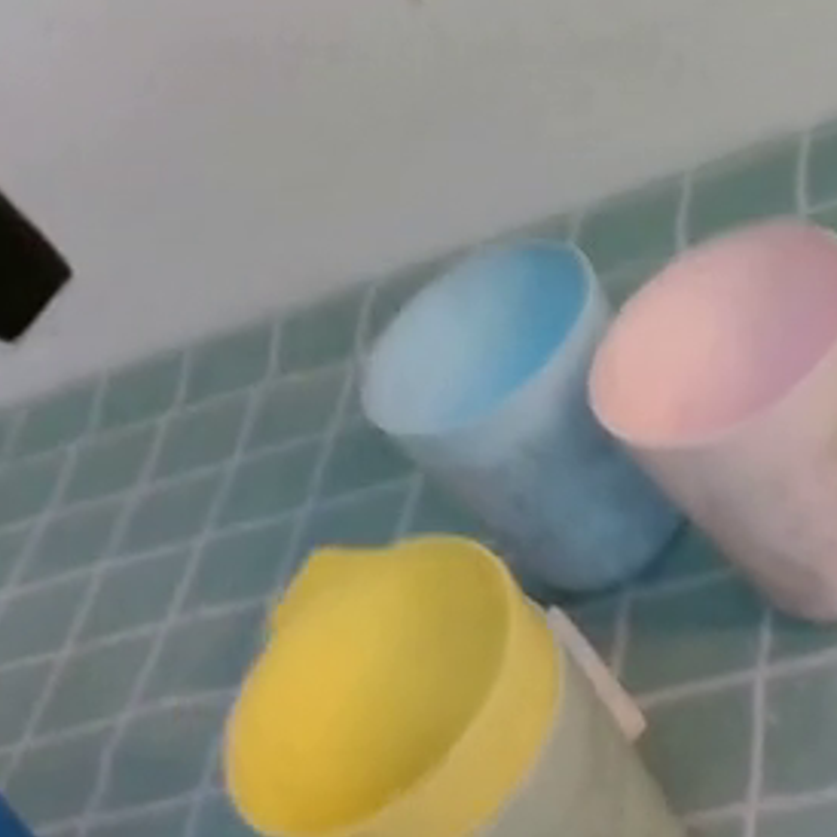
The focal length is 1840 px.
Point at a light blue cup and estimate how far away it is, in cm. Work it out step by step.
Location: (478, 371)
Edge pixels: (428, 288), (671, 536)
Apparent size = sqrt((671 - 428)**2 + (536 - 288)**2) = 347 px
Physical size ~ 10.4 cm
Depth = focal length * physical size / apparent size = 1840 * 10.4 / 347 = 55.1 cm
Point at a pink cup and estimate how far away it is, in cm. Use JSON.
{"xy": [762, 310], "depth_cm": 48.8}
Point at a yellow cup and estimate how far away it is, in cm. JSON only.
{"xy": [395, 704], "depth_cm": 43.1}
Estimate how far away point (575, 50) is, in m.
0.644
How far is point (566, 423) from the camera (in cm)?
48.7
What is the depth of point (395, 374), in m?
0.534
